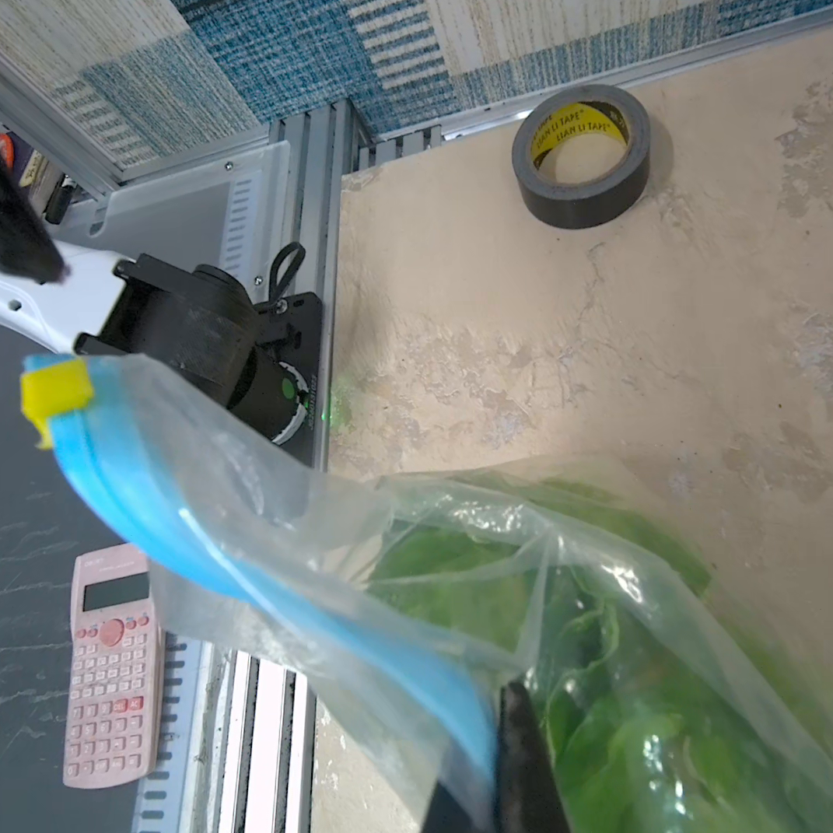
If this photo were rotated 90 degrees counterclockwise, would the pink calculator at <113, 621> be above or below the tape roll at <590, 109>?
below
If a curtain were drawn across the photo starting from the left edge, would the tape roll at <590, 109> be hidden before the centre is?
no
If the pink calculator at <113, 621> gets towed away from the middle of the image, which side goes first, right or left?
left
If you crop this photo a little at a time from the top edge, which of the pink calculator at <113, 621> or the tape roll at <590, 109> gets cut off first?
the tape roll
